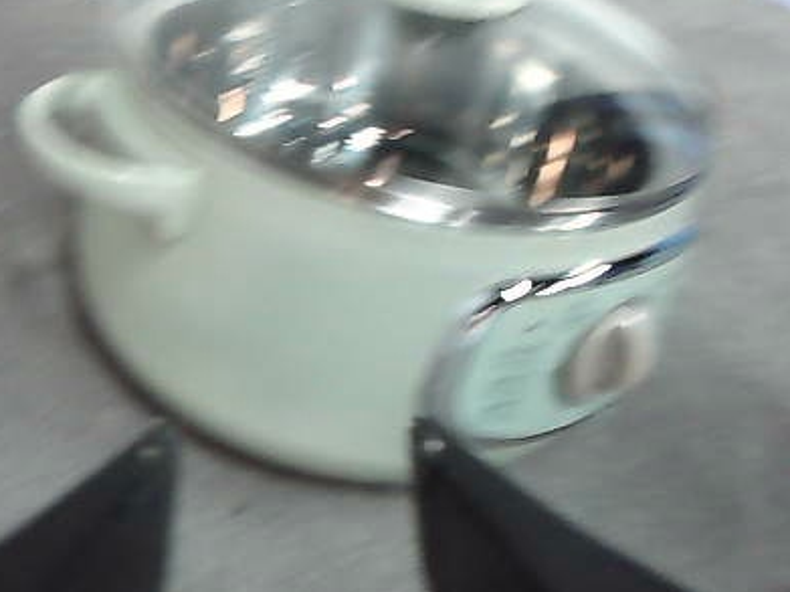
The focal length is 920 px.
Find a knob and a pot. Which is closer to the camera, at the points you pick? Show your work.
Knob: pixel (613, 356), depth ~ 30.7 cm
Pot: pixel (447, 235), depth ~ 27.4 cm
Compare the depths: 27.4 < 30.7
Closer: pot
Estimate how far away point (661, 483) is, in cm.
39.2
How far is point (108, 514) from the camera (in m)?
0.099
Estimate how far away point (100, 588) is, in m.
0.095
